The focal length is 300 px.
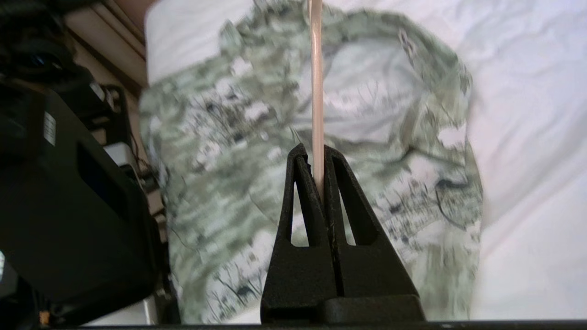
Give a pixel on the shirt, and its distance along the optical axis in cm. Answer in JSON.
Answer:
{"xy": [367, 151], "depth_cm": 38.1}

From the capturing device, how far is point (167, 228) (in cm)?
46.4

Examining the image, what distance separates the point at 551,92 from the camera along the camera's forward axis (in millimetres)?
333

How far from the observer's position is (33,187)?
260mm

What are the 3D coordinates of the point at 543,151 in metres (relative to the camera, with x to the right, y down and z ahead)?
(0.266, -0.014, 0.309)

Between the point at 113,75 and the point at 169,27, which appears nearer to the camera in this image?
the point at 169,27

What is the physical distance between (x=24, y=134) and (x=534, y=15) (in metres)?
0.60

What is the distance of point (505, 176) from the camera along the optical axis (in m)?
0.31

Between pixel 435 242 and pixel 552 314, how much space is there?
0.11 meters

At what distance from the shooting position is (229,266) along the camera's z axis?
0.37m

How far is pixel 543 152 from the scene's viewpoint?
309 millimetres

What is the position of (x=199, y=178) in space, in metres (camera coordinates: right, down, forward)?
(-0.146, 0.021, 0.462)

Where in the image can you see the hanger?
[316, 91]

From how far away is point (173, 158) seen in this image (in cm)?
50.5

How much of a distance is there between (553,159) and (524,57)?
0.471 feet

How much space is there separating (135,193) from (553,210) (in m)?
0.55

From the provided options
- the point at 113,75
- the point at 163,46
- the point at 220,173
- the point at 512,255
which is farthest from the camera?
the point at 113,75

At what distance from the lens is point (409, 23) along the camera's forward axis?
0.40m
